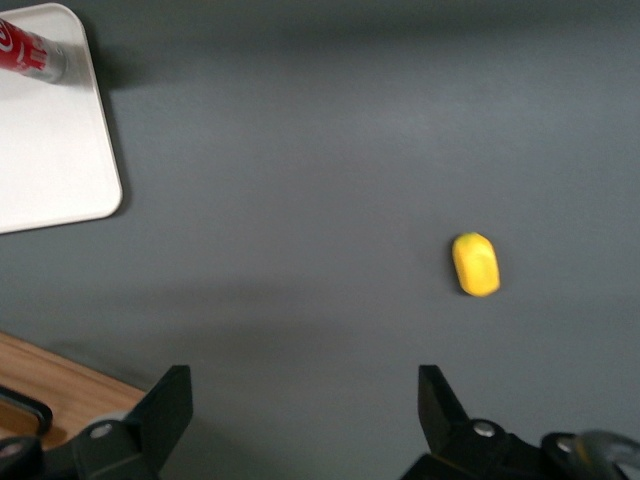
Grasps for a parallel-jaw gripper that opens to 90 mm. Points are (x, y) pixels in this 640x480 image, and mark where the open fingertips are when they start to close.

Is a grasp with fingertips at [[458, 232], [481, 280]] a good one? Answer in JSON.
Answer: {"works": false, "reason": "finger_hits_object"}

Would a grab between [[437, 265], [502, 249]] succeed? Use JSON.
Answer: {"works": true}

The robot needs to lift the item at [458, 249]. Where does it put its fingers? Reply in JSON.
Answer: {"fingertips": [[440, 264], [501, 256]]}

